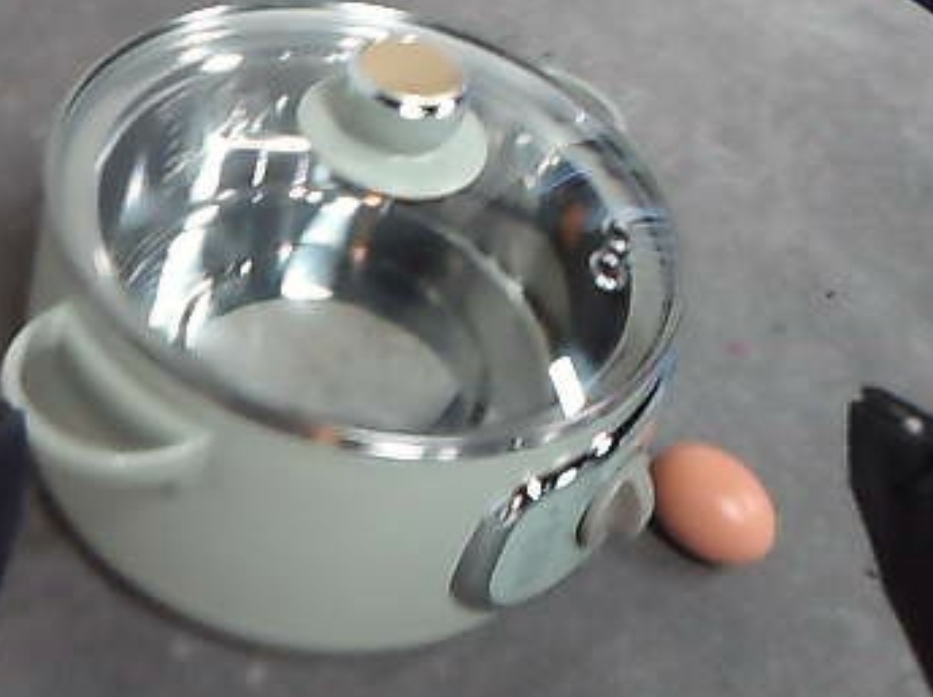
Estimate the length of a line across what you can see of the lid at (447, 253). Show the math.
Actual size: about 23.8 cm
Edge pixels: (54, 130), (673, 324)
Apparent size = sqrt((673 - 54)^2 + (324 - 130)^2) = 649 px
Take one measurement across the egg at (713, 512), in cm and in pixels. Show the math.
Actual size: about 4.8 cm
Edge pixels: (713, 447), (713, 560)
Apparent size = 560 - 447 = 113 px
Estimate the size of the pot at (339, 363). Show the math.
Actual size: about 26.8 cm
Edge pixels: (297, 648), (386, 8)
Apparent size = sqrt((386 - 297)^2 + (648 - 8)^2) = 646 px
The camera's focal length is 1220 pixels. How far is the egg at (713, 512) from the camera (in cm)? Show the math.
Distance from the camera = focal length * actual size / apparent size = 1220 * 4.8 / 113 = 51.8 cm
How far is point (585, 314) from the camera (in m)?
0.498
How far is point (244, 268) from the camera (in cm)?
56.9
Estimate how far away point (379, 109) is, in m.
0.412
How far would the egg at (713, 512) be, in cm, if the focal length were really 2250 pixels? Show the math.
Distance from the camera = focal length * actual size / apparent size = 2250 * 4.8 / 113 = 95.6 cm
